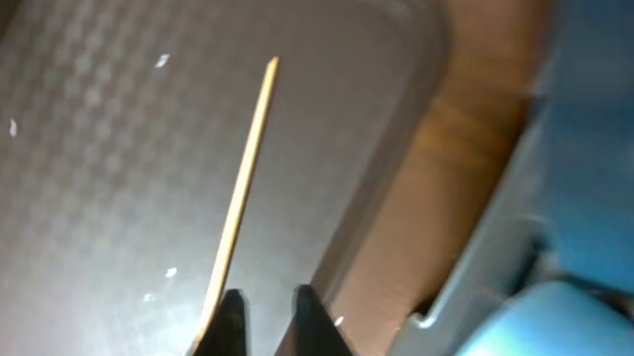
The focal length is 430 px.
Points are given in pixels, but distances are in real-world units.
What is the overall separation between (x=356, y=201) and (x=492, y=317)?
102 millimetres

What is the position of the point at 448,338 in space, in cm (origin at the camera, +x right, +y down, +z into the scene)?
(6.4, 7.9, 21.9)

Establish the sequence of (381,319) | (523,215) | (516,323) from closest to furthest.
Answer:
(516,323), (523,215), (381,319)

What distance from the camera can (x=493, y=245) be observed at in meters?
0.224

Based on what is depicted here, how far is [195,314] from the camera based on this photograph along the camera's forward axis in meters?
0.274

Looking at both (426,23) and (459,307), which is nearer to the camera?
(459,307)

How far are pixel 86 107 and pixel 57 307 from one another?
5.44 inches

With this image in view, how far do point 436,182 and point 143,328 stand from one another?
0.694 feet

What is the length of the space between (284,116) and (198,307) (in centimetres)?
13.6

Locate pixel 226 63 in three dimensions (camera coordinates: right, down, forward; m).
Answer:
(-0.061, -0.075, 0.277)

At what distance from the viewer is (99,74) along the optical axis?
27.9cm

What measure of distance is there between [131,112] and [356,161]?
0.505ft

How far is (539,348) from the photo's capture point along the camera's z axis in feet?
0.481

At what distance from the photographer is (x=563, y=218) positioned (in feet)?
0.624

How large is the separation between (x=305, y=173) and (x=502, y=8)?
0.161 m

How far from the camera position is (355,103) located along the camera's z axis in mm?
274

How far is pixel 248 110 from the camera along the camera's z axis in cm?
27.6

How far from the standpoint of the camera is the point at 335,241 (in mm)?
271

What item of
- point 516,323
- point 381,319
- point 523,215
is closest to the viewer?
point 516,323

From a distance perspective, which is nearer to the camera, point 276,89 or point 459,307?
point 459,307

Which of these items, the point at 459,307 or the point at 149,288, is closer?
the point at 459,307

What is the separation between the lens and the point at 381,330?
0.892 ft

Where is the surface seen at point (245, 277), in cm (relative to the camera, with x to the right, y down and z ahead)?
(-4.6, 6.4, 27.3)
